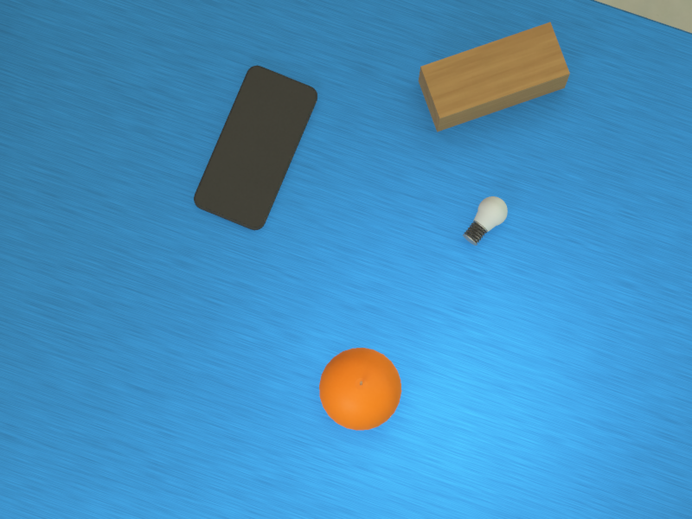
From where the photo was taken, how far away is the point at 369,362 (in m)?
2.65

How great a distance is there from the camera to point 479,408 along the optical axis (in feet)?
8.88

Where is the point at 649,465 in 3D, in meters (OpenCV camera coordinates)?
(0.277, 0.189, 2.699)

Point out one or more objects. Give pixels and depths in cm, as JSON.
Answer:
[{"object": "bulb", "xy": [486, 219], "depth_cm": 271.2}, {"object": "block", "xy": [493, 76], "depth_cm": 270.1}]

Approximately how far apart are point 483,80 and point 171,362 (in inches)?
15.18

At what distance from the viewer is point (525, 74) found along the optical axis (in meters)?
2.70

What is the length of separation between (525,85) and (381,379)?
30.3 centimetres

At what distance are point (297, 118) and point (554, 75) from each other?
241 millimetres

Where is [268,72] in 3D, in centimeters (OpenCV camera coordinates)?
(-7.2, -17.4, 275.0)

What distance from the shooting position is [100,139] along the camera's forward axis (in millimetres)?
2745

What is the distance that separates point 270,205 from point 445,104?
0.19 meters

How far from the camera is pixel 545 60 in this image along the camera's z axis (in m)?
2.71

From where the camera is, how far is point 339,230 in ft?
8.97

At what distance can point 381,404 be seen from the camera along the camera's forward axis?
2.64 meters

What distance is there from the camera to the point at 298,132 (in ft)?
8.99
